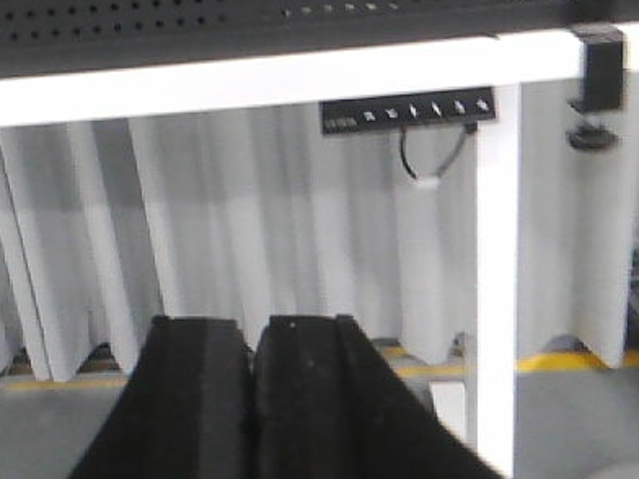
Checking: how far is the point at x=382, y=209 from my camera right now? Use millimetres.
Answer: 1456
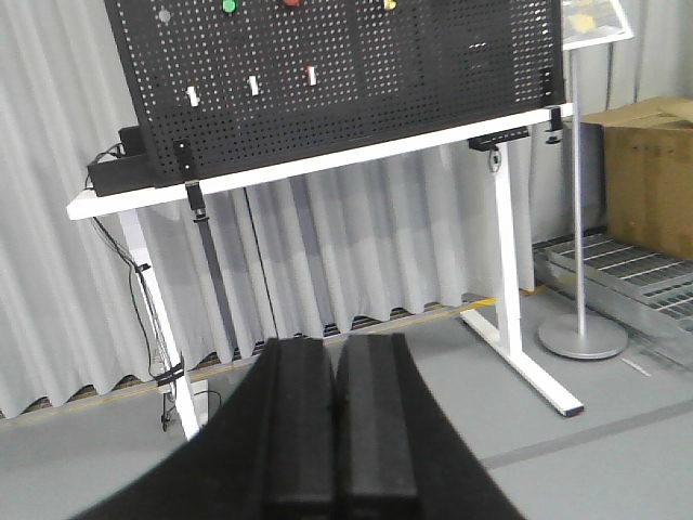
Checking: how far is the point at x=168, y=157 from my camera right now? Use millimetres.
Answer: 1133
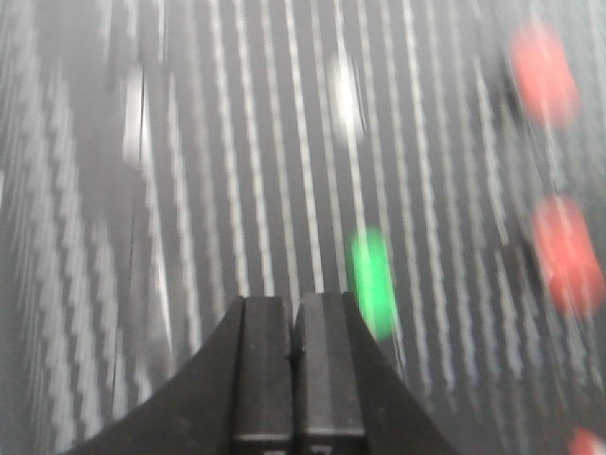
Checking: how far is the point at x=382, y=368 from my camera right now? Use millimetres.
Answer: 85
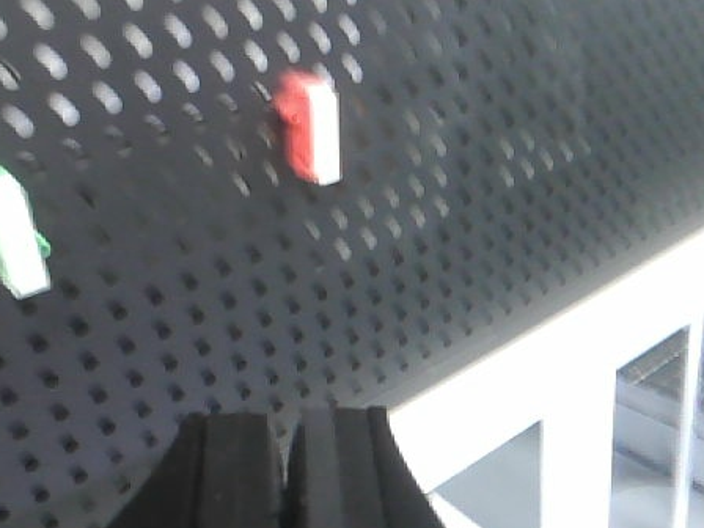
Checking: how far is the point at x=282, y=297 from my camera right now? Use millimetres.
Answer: 342
